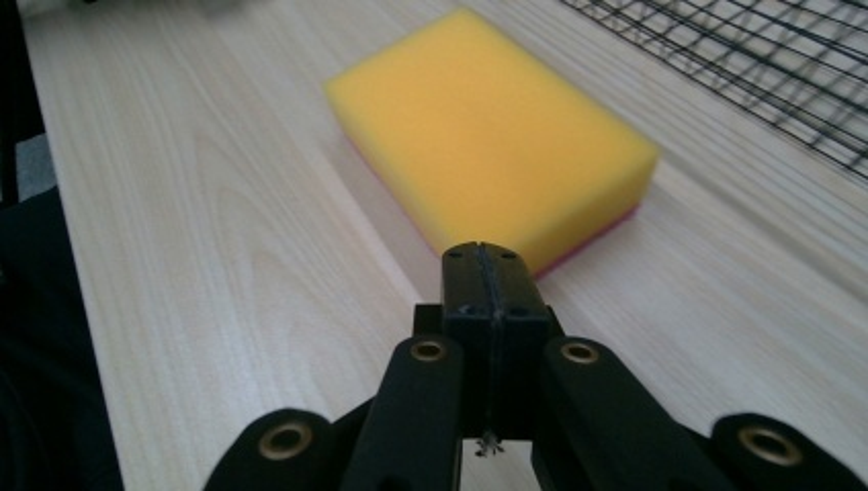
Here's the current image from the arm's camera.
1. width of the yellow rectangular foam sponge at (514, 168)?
about 7.0 centimetres
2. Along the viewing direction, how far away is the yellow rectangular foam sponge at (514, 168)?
about 13.8 centimetres
